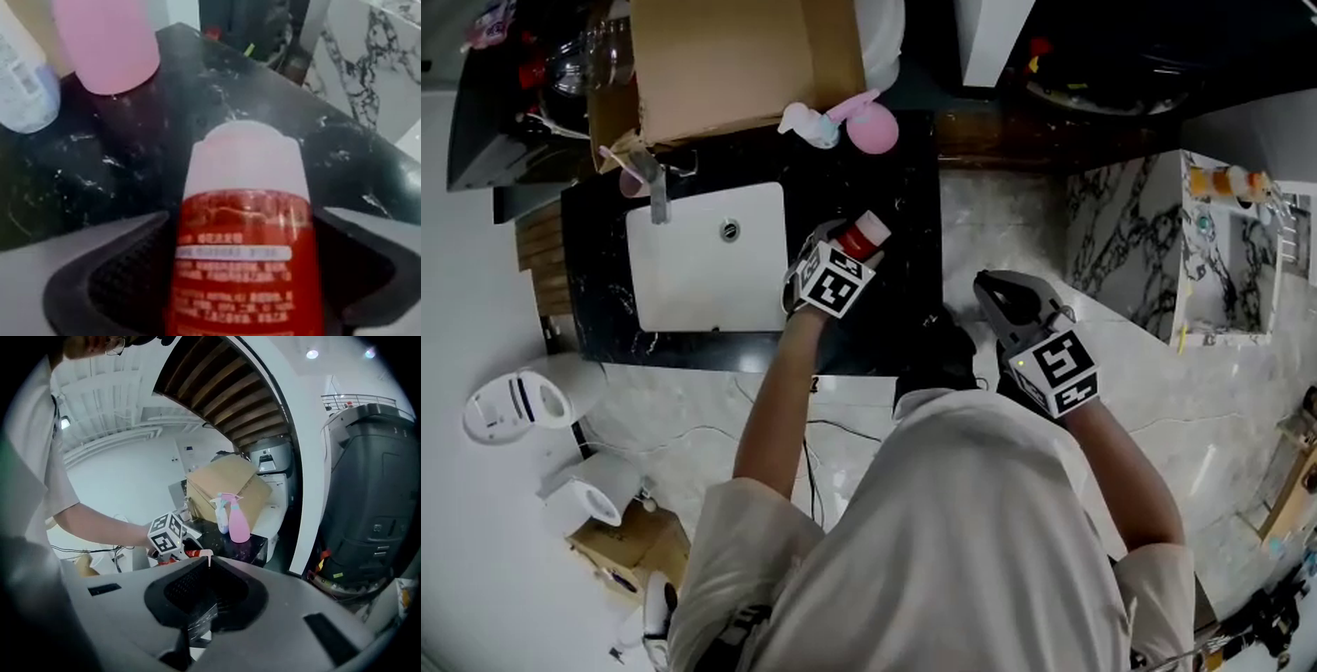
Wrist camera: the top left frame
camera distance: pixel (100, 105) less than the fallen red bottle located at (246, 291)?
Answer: no
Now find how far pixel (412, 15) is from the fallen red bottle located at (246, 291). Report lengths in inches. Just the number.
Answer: 47
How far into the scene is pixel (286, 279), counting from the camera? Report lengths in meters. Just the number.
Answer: 0.07
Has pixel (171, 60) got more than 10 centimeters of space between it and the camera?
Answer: yes
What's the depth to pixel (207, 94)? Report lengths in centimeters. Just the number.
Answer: 18
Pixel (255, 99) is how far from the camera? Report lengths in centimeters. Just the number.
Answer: 17
